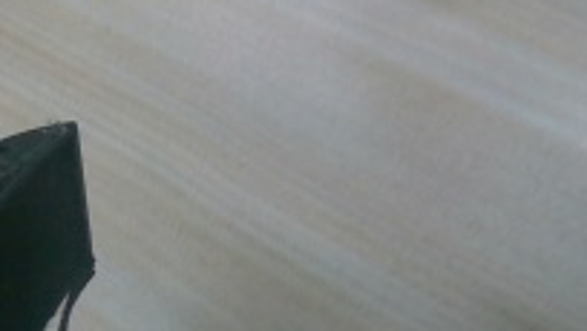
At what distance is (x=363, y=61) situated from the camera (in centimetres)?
15.0

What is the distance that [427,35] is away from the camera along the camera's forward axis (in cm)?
15.1

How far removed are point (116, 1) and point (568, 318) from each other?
0.432 feet

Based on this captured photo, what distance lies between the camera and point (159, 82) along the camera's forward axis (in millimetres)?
153

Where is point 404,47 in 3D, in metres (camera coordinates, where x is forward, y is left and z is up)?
(0.150, -0.027, 0.029)

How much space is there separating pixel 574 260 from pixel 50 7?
0.14 metres

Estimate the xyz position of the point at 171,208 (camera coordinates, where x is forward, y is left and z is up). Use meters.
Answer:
(0.139, 0.026, -0.009)

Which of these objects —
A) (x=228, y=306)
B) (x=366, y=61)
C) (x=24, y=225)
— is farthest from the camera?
(x=366, y=61)

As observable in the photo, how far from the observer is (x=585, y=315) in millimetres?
121

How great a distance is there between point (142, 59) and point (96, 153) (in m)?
0.03

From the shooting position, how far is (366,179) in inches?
5.41

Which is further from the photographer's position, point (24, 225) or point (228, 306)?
point (228, 306)

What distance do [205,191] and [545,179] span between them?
0.07 m

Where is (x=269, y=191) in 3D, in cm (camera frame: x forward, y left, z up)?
(13.9, 0.5, -0.5)

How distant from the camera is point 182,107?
0.15 meters

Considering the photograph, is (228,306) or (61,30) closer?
(228,306)

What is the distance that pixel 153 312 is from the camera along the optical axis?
0.428 ft

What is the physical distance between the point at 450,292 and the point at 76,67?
10.4 centimetres

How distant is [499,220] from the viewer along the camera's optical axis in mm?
131

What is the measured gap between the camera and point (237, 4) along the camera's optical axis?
6.33 inches

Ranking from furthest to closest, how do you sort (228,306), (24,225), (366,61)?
(366,61) > (228,306) > (24,225)

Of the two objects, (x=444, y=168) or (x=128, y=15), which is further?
(x=128, y=15)

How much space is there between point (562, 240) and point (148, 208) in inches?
3.46
